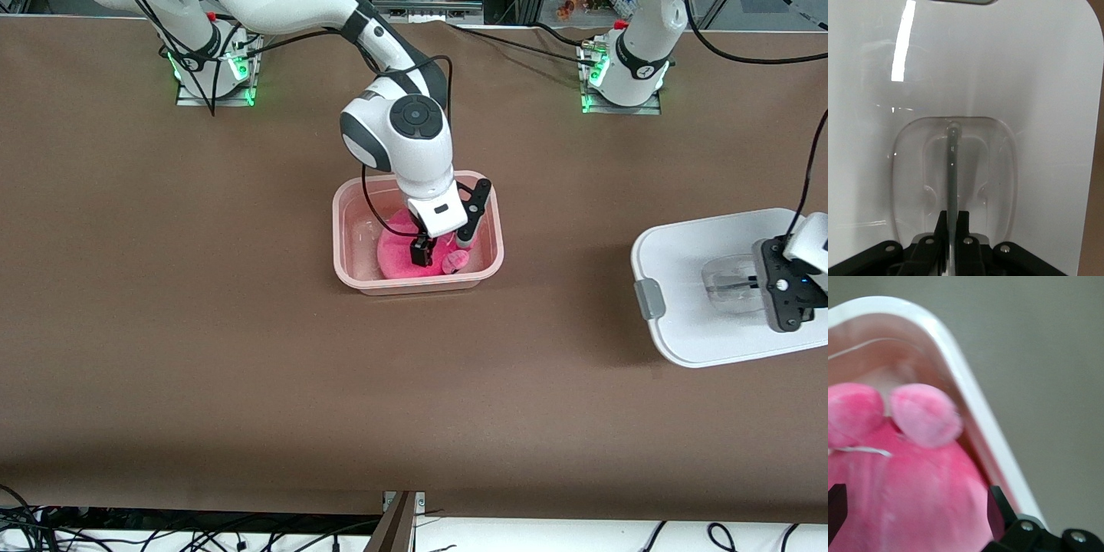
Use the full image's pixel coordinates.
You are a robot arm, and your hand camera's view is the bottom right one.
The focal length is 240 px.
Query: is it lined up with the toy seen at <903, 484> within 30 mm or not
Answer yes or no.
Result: Yes
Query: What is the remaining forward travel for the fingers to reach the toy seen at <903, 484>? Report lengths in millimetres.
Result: 13
